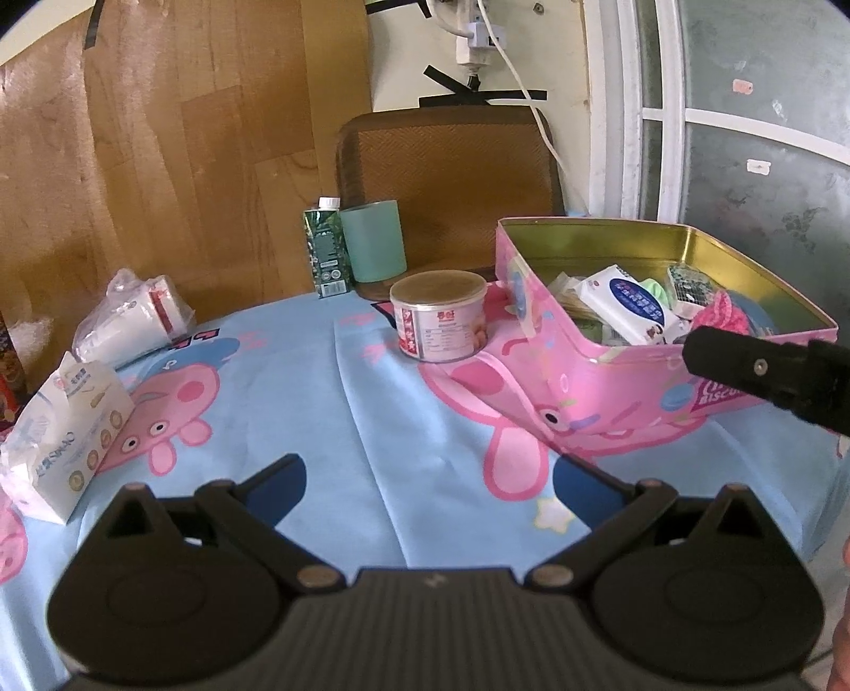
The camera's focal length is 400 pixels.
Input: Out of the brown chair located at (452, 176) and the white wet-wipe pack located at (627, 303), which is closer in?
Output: the white wet-wipe pack
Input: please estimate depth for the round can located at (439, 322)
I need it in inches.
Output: 11.9in
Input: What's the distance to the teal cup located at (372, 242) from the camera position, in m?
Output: 0.469m
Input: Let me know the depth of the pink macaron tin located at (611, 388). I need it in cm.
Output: 22.1cm
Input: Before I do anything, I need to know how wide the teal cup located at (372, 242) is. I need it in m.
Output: 0.072m
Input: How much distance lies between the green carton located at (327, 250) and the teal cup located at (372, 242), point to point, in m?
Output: 0.057m
